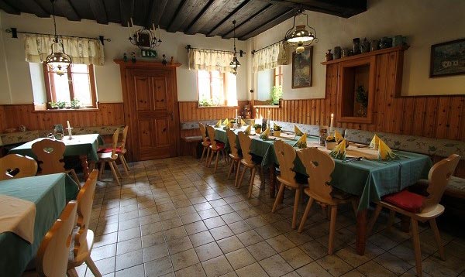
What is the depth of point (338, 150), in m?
2.275
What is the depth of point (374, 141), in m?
2.576
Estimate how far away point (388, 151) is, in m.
2.186
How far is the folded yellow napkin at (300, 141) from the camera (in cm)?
280.7
